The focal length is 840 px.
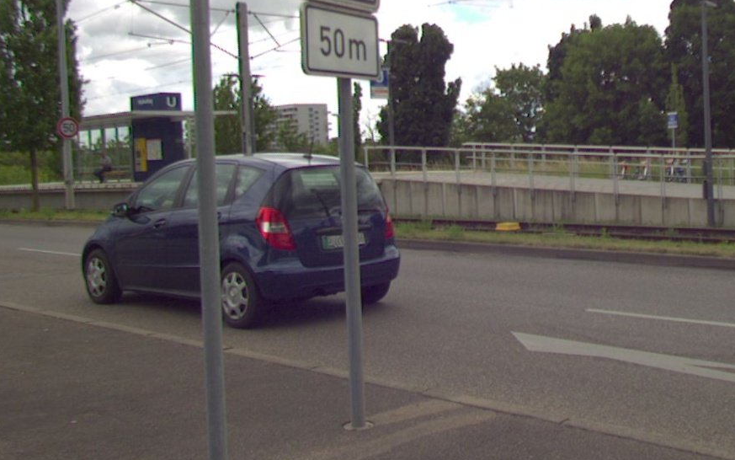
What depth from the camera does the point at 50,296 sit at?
10662 mm

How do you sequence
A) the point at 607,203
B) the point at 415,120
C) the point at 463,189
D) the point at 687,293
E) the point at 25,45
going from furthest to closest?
the point at 415,120, the point at 25,45, the point at 607,203, the point at 687,293, the point at 463,189

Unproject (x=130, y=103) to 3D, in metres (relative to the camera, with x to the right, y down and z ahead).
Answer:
(-9.90, -5.29, 37.35)

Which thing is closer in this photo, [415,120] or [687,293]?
[687,293]

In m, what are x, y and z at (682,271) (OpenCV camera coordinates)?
(4.05, 0.54, 10.41)

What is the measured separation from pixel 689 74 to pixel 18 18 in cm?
3395

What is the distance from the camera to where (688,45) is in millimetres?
40913

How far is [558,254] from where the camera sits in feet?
39.4

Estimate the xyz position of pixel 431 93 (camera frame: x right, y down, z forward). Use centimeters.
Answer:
(446, -899, 5692)

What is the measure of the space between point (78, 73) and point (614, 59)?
25583mm

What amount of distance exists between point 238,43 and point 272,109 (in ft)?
75.4

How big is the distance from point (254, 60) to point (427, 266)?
26415 millimetres

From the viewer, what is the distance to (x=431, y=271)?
23.1ft

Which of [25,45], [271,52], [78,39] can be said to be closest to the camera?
[25,45]

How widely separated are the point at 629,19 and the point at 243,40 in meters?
22.7

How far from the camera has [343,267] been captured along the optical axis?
6765 millimetres

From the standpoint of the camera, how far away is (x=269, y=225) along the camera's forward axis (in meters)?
7.48

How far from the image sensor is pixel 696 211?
57.2 ft

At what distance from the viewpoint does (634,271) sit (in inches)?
409

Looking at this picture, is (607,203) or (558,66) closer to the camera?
(607,203)

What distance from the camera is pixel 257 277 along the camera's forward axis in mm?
7743

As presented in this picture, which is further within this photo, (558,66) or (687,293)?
(558,66)

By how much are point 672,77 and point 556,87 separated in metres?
6.18
